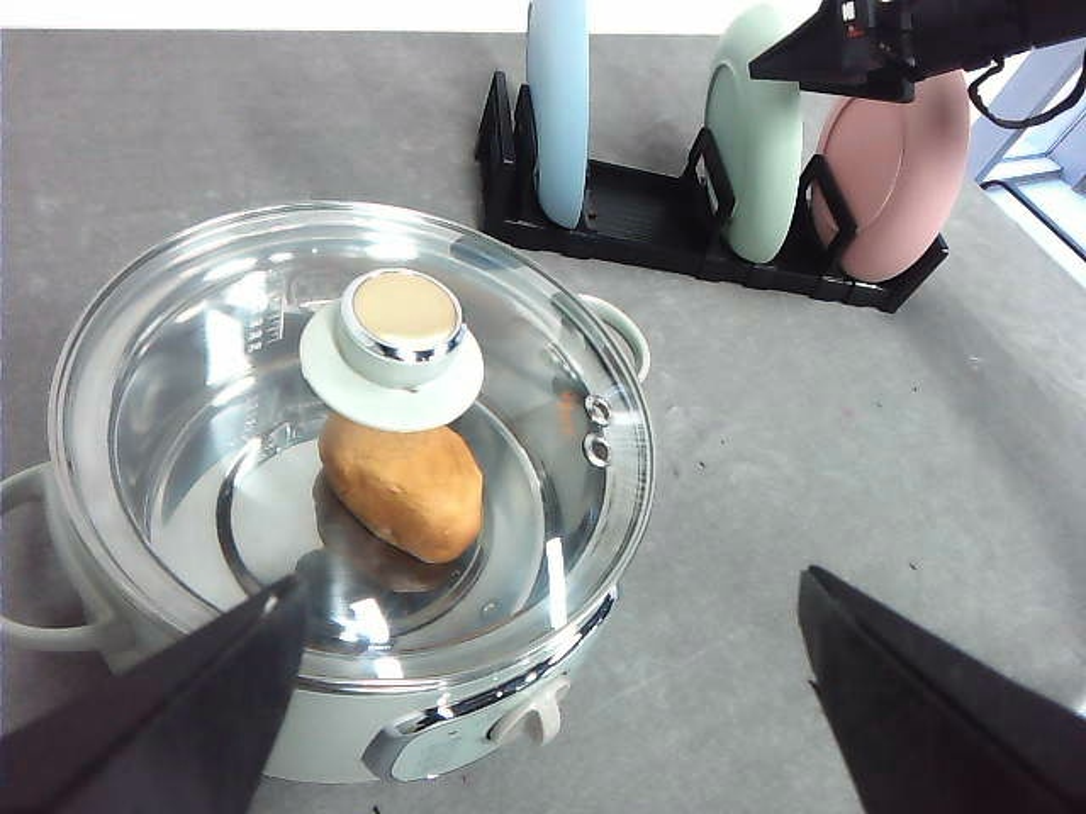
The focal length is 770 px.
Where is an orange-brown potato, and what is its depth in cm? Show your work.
Pixel: (403, 487)
Edge pixels: (327, 483), (482, 499)
Apparent size = √((482 − 327)² + (499 − 483)²) = 156 px
Actual size ≈ 7.5 cm
Depth = focal length × actual size / apparent size = 770 × 7.5 / 156 = 37.0 cm
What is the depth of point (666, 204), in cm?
72.8
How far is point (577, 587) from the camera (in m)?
0.311
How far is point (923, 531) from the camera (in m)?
0.581
